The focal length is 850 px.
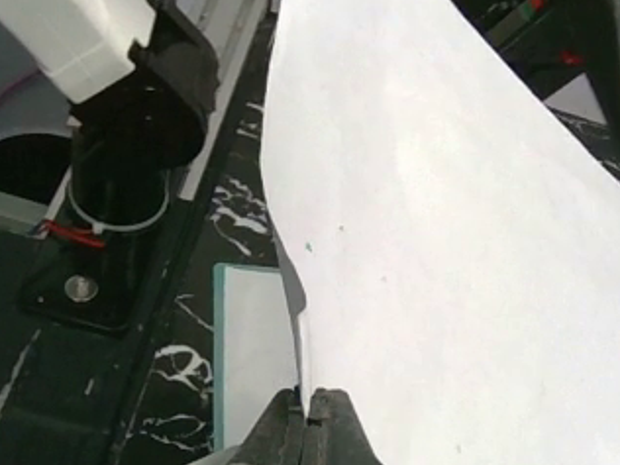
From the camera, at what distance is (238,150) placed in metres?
0.66

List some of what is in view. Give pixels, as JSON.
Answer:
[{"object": "sheet", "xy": [501, 318]}]

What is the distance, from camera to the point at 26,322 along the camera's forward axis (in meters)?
0.52

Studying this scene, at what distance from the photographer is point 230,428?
50.3 cm

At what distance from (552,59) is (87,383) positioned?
0.32 m

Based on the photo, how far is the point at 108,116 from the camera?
48.9 centimetres

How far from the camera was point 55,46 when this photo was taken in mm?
462

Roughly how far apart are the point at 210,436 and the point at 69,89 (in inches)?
8.35

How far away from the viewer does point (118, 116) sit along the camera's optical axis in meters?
0.49

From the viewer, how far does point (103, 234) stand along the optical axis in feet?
1.83

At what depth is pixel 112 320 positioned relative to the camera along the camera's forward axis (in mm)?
534

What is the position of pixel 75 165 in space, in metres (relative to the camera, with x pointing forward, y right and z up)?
(0.524, -0.140, 0.039)

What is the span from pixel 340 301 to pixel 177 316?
15.70 inches

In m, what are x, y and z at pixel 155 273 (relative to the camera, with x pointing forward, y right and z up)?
(0.570, -0.101, -0.028)
